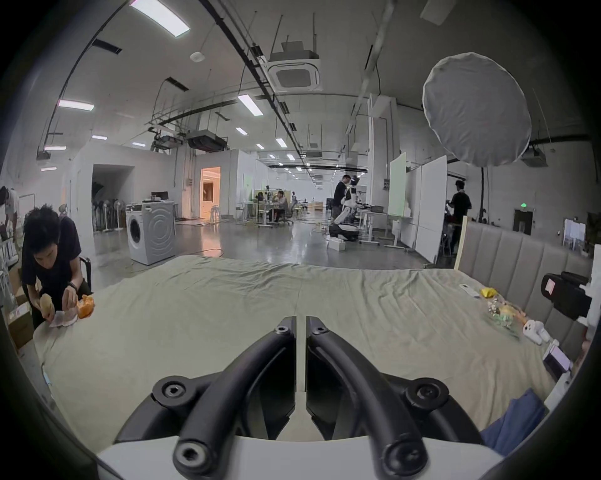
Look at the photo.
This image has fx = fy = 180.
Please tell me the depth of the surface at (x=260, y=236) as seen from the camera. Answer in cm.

430.6 cm

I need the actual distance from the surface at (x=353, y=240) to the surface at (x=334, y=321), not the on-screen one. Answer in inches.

144.0 in

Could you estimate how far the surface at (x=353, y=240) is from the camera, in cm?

400.1 cm

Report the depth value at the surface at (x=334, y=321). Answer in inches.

20.7 in

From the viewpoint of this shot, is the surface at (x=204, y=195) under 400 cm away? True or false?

False

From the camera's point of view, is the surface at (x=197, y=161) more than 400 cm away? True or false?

True

